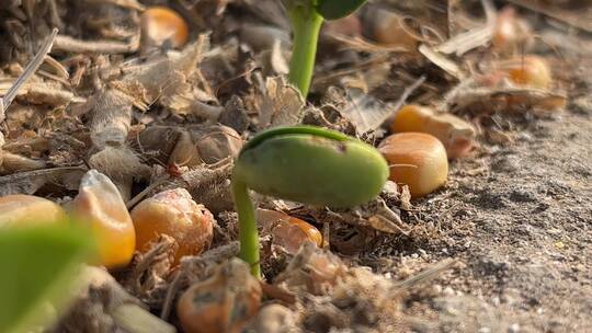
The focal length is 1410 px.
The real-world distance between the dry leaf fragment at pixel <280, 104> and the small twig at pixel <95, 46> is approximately 42mm.
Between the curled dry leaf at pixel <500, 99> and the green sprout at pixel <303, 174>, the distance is 85mm.
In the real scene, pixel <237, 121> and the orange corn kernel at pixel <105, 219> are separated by 46mm, point to point.
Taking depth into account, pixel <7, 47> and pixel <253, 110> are 42mm apart.
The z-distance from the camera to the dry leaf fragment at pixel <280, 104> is 212mm.
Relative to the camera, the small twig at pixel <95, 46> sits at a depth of 237mm.
